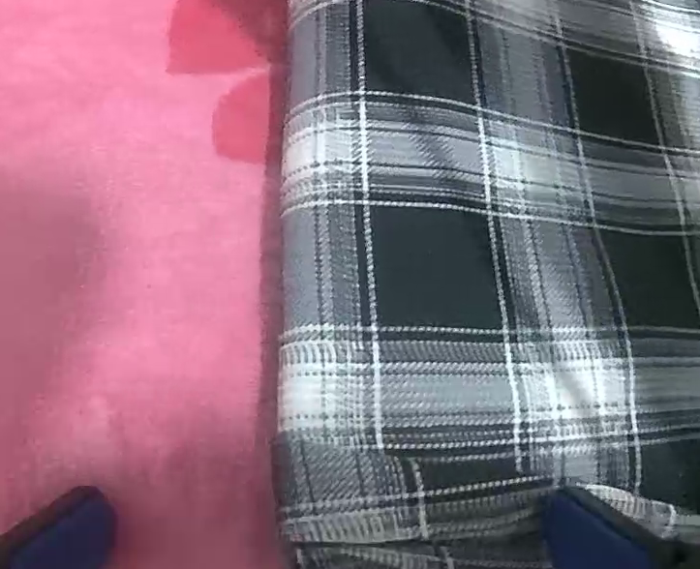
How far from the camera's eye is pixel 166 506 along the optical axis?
0.15 meters

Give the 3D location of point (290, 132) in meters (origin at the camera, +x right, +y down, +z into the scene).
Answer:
(-0.014, -0.038, 0.176)

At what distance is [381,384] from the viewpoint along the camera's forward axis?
5.99 inches

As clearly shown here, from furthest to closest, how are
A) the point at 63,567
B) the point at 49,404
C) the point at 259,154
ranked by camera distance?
the point at 259,154 → the point at 49,404 → the point at 63,567

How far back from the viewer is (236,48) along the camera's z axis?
0.20 m

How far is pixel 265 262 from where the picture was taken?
0.18 meters

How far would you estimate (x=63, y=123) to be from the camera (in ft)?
0.56

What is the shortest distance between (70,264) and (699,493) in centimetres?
16.5

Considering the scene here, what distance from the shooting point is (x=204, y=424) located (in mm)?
159

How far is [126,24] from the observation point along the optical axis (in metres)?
0.19

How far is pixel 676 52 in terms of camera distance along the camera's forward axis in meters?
0.21

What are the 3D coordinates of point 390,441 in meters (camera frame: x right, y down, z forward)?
(0.009, 0.033, 0.148)

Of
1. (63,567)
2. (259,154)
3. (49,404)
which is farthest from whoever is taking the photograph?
(259,154)

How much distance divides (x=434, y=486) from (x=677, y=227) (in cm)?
10.2

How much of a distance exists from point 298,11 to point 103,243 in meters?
0.08

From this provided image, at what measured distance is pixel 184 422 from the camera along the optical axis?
158 mm

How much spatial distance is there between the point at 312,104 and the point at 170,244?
0.159 feet

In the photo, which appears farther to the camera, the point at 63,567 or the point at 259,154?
the point at 259,154

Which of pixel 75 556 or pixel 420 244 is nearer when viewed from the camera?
pixel 75 556

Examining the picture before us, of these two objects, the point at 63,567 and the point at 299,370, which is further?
the point at 299,370

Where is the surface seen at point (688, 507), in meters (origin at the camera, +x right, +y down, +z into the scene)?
(0.085, 0.055, 0.160)

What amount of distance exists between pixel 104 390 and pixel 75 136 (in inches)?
2.57

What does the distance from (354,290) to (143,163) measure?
2.53 inches
